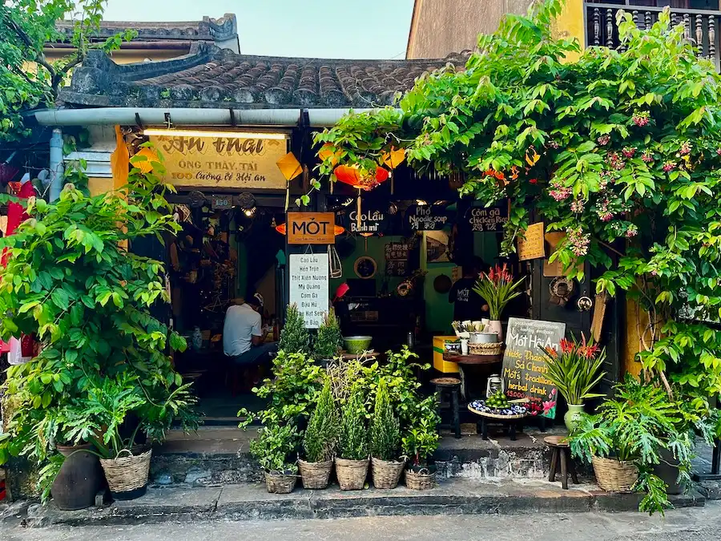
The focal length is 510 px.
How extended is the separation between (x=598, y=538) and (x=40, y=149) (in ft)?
25.5

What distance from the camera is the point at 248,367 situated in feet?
29.5

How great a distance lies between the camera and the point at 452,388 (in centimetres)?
636

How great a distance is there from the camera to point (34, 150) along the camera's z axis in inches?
263

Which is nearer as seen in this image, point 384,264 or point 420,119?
point 420,119

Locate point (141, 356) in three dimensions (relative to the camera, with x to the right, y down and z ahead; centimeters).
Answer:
(-245, 96, 571)

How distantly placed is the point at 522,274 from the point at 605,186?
3.33m

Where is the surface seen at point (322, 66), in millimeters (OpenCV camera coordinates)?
(-721, -3854, 9664)

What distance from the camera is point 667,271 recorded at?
15.8 feet

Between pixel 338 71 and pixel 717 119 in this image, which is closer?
pixel 717 119

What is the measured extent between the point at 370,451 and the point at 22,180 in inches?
220

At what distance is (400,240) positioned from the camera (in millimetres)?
13211

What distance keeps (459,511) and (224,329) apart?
504cm

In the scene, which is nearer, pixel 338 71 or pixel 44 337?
pixel 44 337

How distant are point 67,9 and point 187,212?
10.4 feet

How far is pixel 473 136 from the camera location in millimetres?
5145

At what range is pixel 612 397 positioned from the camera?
19.9 ft

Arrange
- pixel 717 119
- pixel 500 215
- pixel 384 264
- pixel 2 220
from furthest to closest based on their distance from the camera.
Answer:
pixel 384 264 > pixel 500 215 > pixel 2 220 > pixel 717 119

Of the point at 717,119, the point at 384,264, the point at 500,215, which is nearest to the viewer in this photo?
the point at 717,119

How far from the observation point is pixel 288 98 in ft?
20.5

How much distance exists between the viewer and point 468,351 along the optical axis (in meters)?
7.04

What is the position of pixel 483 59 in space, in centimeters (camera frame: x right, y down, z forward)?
(124, -212, 514)

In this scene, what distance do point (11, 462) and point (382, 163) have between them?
5212 millimetres
